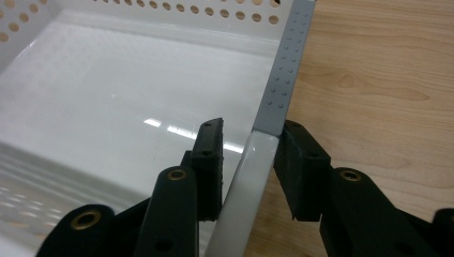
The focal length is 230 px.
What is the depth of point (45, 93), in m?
0.216
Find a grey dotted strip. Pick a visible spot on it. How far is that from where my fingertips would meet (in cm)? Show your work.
Where the fingertips would meet: at (245, 141), depth ≈ 11.2 cm
Grey dotted strip: at (270, 119), depth ≈ 9.0 cm
Forward = object depth − fingertip depth = 9.0 − 11.2 = -2.2 cm
Right of the fingertips ≈ 0.8 cm
Down from the fingertips ≈ -1.0 cm
Straight-line distance = √(forward² + right² + down²) = √((-2.2)² + 0.8² + (-1.0)²) = 2.5 cm
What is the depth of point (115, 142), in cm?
18.5
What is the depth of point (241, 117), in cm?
18.3
